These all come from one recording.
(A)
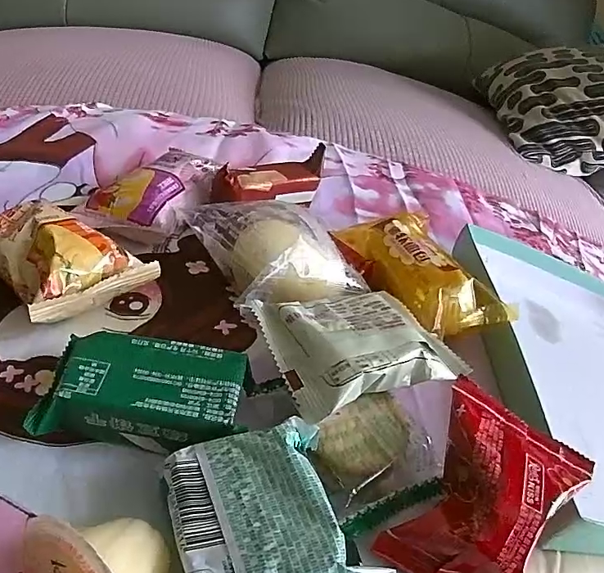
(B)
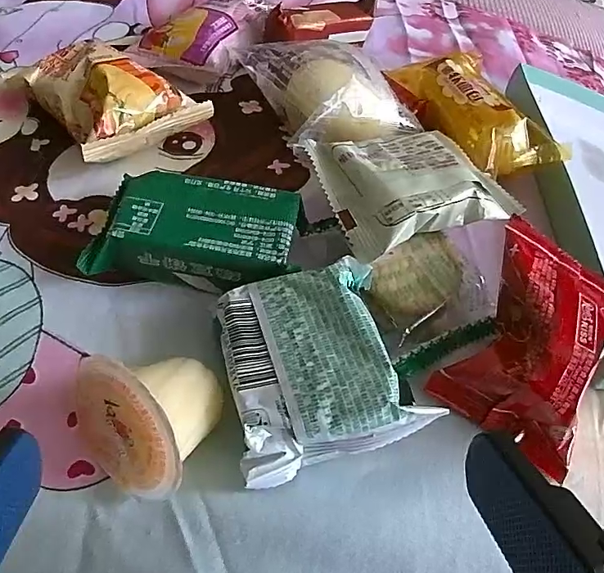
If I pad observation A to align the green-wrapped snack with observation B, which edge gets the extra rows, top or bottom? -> bottom
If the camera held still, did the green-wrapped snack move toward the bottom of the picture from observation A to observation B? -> no
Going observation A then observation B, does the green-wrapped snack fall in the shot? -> no
